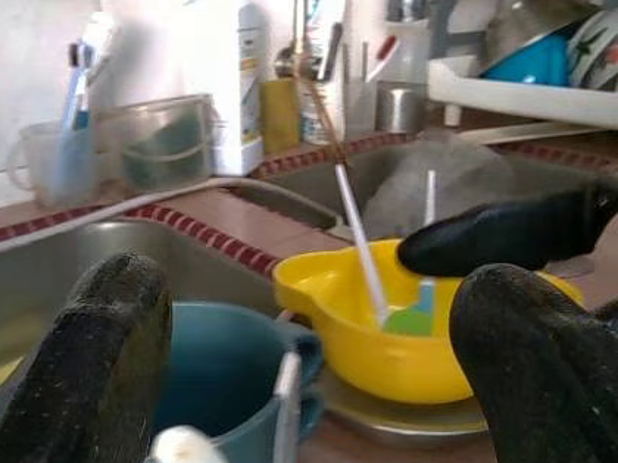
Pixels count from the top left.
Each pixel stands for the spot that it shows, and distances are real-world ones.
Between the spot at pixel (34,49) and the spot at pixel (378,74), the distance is 49.5cm.
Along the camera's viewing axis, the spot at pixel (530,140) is 83.8cm out.
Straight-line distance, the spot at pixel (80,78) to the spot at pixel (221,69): 15.9cm.
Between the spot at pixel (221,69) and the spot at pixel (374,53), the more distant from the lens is the spot at pixel (374,53).
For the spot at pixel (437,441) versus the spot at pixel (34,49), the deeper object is the spot at pixel (34,49).
